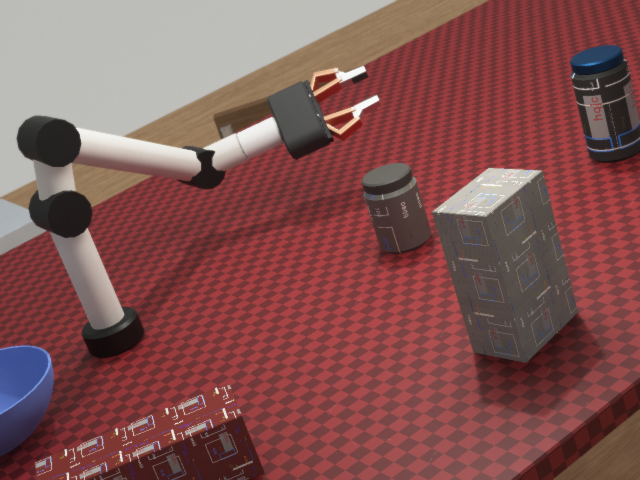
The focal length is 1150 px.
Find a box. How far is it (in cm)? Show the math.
Position in the image: (506, 262)
Edge pixels: (482, 173), (529, 359)
Size in pixels = √((529 - 482)² + (359 - 173)²) = 192 px
True size ≈ 19.2 cm
Depth = focal length · true size / size in pixels = 1150 · 19.2 / 192 = 115.0 cm
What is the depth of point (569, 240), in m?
1.351
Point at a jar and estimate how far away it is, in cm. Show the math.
Position in the image: (606, 103)
Edge pixels: (594, 47), (618, 161)
Size in pixels = √((618 - 594)² + (161 - 47)²) = 116 px
True size ≈ 15.1 cm
Depth = focal length · true size / size in pixels = 1150 · 15.1 / 116 = 149.7 cm
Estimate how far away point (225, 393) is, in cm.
113.2
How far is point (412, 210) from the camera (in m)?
1.434
